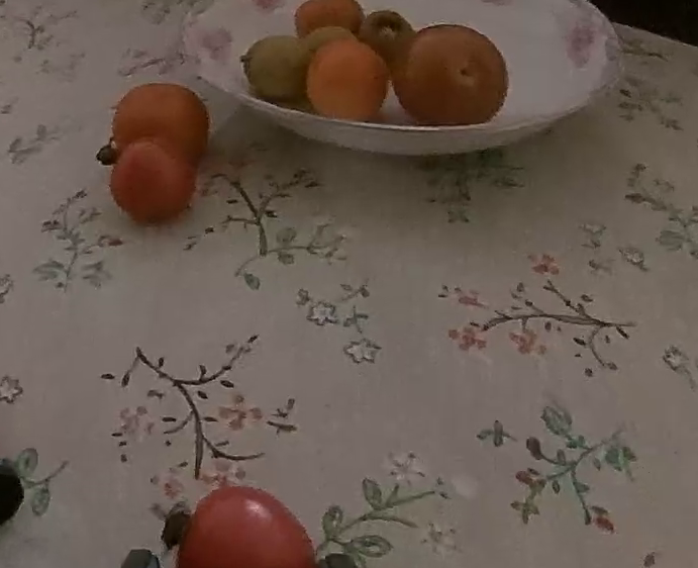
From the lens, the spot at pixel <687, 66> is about 345mm away.
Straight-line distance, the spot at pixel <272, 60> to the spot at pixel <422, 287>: 114mm.
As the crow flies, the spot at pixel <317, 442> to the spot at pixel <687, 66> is 283mm.
